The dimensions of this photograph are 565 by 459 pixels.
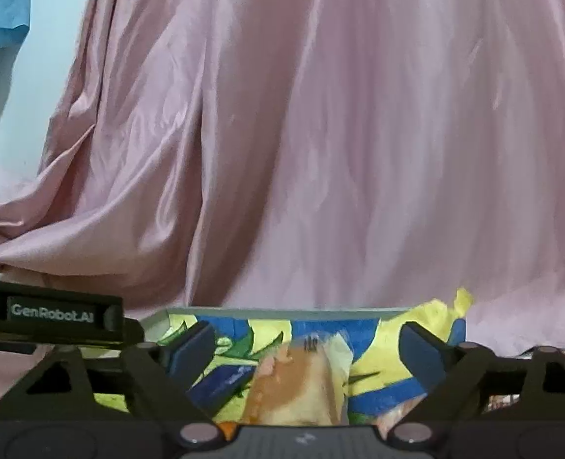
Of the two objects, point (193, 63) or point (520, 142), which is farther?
point (193, 63)

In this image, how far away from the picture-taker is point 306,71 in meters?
0.527

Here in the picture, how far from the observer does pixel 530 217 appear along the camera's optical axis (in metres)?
0.394

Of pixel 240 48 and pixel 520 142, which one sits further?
pixel 240 48

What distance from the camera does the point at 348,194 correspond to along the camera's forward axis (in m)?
0.478

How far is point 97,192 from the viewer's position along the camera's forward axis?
0.529 metres

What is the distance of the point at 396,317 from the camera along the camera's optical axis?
1.127ft

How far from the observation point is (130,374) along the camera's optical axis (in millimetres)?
75

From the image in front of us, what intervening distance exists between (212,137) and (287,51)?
19.5 cm

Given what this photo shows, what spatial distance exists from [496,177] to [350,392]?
1.044 feet

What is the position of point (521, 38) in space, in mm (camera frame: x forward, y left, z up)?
(352, -307, 255)

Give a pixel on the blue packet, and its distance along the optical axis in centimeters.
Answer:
[224, 382], 28.8 centimeters

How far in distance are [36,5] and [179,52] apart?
106.5 centimetres

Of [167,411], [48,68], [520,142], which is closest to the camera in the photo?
[167,411]

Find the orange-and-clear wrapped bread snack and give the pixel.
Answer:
(297, 385)

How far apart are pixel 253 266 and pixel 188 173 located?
0.563 ft

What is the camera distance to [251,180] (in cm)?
52.9

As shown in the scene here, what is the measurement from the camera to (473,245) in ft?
1.378

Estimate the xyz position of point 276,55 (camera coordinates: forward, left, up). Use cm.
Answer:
(49.9, 1.1, 25.9)
